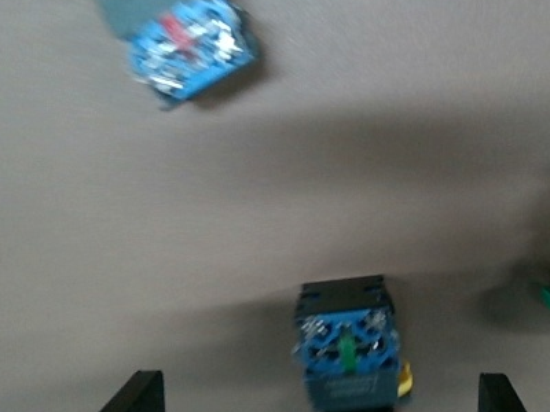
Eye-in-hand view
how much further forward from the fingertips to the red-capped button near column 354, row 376 0.024 meters
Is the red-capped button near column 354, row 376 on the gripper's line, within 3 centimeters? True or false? true
